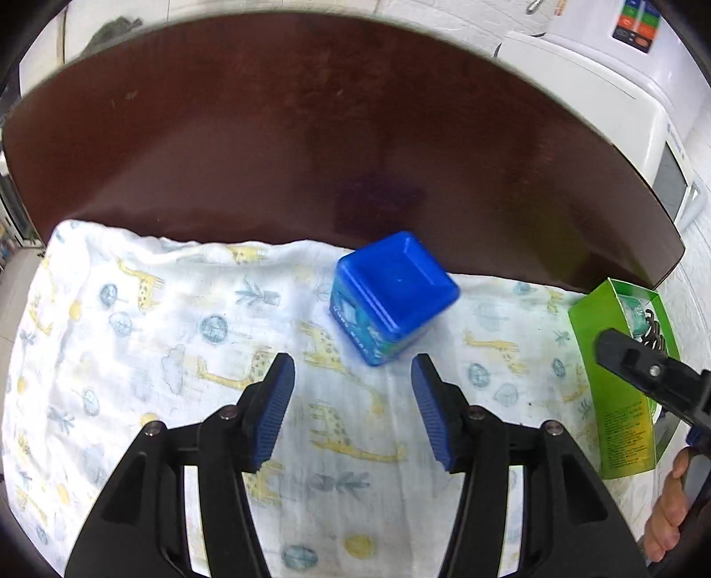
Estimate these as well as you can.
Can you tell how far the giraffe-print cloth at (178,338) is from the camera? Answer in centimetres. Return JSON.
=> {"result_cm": 14.8}
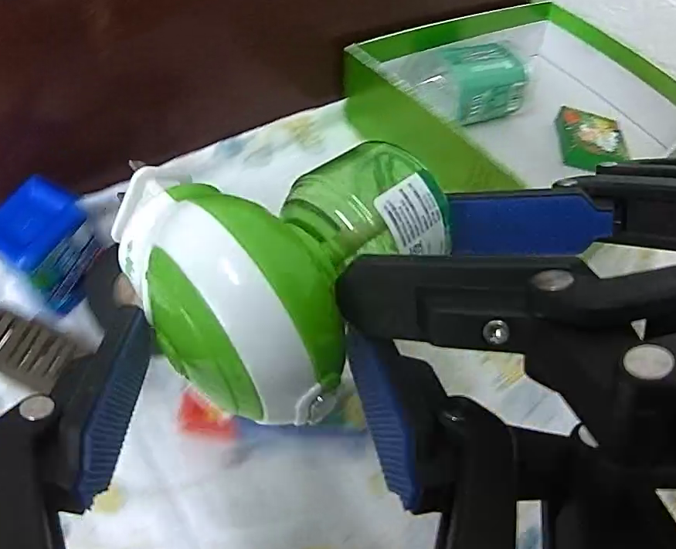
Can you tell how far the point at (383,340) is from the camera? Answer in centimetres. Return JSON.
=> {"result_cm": 10.5}
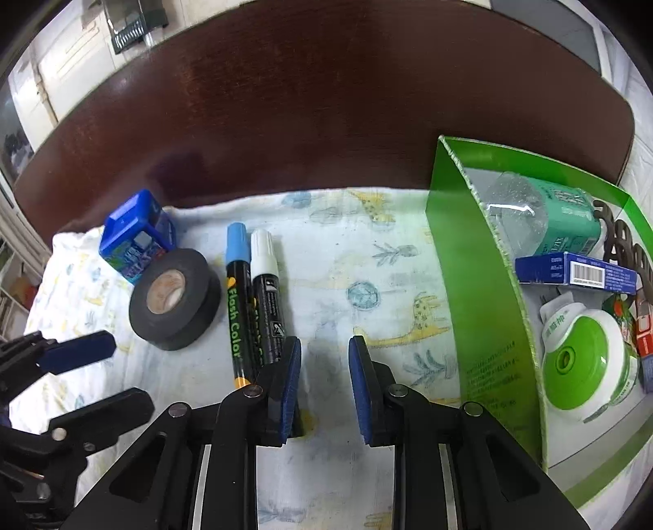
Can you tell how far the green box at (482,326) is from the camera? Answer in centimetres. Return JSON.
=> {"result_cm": 9.3}
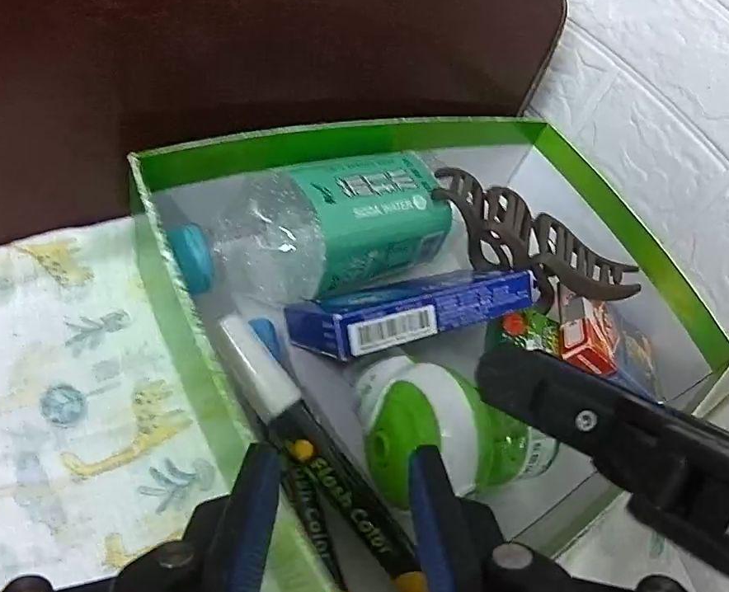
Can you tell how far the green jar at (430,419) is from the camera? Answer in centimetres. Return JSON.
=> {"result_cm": 17.4}
